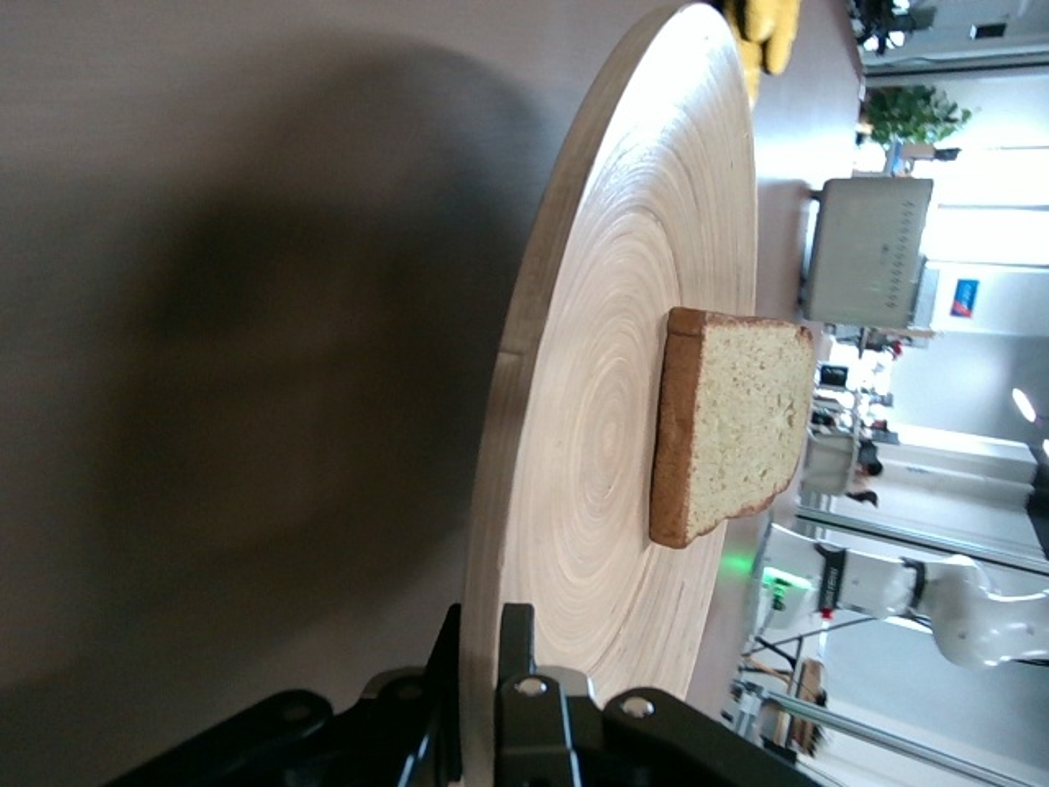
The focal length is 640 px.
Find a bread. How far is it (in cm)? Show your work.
Pixel: (738, 425)
Endpoints: (721, 522), (744, 317)
Apparent size = sqrt((744 - 721)^2 + (522 - 317)^2) = 206 px
Physical size ≈ 10.2 cm
Depth = focal length * physical size / apparent size = 640 * 10.2 / 206 = 31.7 cm
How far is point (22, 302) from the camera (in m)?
0.115
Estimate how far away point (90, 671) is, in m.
0.138
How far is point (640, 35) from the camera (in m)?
0.165
